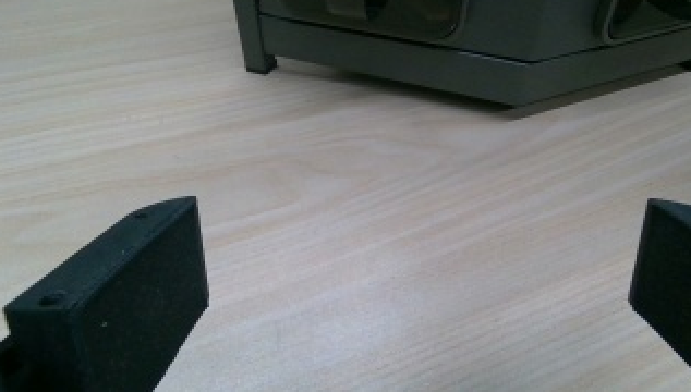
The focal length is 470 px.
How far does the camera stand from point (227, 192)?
163mm

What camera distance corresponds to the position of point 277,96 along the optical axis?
0.21 m

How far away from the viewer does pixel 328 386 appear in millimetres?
111

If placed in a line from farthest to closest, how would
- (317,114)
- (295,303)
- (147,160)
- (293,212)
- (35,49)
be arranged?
(35,49), (317,114), (147,160), (293,212), (295,303)

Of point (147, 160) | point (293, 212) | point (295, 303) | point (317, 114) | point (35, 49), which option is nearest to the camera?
point (295, 303)

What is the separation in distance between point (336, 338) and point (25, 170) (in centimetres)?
13.2

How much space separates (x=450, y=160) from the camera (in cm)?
17.2

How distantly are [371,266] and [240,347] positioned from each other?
41 mm

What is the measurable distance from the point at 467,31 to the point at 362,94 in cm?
5.5

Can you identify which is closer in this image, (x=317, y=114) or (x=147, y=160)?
(x=147, y=160)

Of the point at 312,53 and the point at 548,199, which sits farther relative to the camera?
the point at 312,53

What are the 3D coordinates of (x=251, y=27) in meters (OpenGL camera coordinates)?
(-0.040, 0.072, -0.204)

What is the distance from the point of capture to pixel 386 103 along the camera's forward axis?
0.661 ft

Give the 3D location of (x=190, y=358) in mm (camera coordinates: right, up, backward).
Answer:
(-37, -39, -117)

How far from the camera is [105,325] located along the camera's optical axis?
0.06 metres

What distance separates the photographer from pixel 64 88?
0.716 feet

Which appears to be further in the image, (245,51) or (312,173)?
(245,51)

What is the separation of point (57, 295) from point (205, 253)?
0.263ft

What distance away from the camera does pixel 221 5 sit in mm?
289

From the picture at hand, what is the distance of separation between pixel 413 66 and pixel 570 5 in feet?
0.20

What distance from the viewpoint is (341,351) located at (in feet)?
0.39

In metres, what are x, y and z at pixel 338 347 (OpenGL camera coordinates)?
(-0.001, -0.038, -0.118)

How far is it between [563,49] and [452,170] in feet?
0.20
